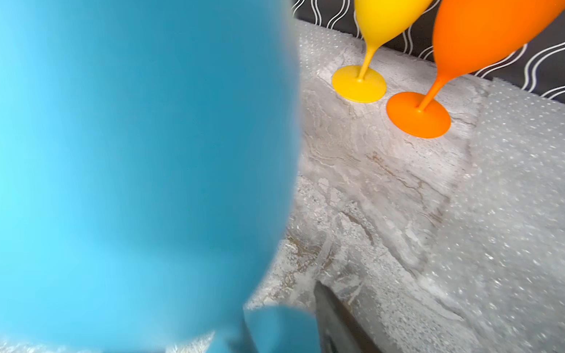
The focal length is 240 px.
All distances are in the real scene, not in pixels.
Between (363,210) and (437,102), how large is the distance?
197 millimetres

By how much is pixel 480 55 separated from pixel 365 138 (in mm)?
122

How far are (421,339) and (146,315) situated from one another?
22.6 centimetres

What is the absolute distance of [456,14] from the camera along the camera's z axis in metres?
0.232

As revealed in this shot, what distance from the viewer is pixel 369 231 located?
258 mm

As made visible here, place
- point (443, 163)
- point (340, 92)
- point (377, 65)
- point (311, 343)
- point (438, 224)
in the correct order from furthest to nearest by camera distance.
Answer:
point (377, 65) → point (340, 92) → point (443, 163) → point (438, 224) → point (311, 343)

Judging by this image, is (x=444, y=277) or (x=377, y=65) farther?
(x=377, y=65)

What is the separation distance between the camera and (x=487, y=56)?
0.814 feet

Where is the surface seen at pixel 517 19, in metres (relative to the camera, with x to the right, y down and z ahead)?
(0.184, -0.117, 0.218)

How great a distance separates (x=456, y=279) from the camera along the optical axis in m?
0.244

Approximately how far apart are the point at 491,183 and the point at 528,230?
1.95 inches

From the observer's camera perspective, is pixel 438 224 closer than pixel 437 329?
No

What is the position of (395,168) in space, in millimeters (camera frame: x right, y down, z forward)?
(126, -10, 300)

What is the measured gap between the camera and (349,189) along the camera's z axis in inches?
11.04

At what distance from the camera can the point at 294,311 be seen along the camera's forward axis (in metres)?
0.212

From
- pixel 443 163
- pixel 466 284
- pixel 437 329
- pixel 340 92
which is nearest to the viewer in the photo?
pixel 437 329

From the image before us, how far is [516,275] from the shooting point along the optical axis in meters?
0.252

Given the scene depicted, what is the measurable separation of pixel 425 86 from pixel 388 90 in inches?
2.19

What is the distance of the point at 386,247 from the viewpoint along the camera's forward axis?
251 millimetres

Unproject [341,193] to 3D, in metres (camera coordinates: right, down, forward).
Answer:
(0.061, 0.016, 0.277)

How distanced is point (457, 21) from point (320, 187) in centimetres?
18.4

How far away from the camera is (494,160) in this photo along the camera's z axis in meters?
0.320

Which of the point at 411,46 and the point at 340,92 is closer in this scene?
the point at 340,92
